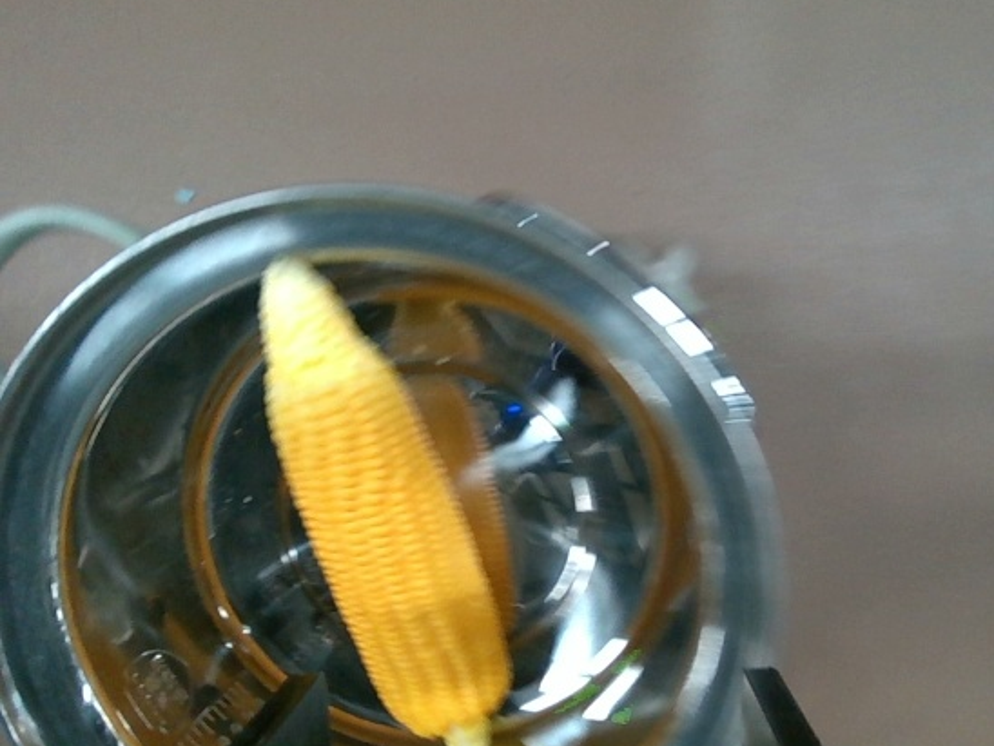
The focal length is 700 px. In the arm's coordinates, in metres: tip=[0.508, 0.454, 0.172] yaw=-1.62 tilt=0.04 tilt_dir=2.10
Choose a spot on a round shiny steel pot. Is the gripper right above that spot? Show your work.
Round shiny steel pot: at (164, 590)
Going straight down, the gripper lands at: (564, 541)
Offset right in the image: about -0.142 m
Offset up in the image: about -0.009 m
Image right, in the arm's axes = (cos(yaw), sin(yaw)) = (cos(-1.62), sin(-1.62)) = (-0.049, -0.999)
Image up, in the arm's axes = (-sin(yaw), cos(yaw)) = (0.999, -0.049)
Move = offset right * image right + offset up * image up = -0.142 * (-0.049, -0.999) + (-0.009) * (0.999, -0.049) = (-0.002, 0.142) m
New position = tip + move = (0.508, 0.454) + (-0.002, 0.142) = (0.506, 0.596) m
Length of the move = sqrt((-0.002)^2 + 0.142^2) = 0.142 m
Lined up (within 0.02 m)? 0.142 >= 0.02, so no
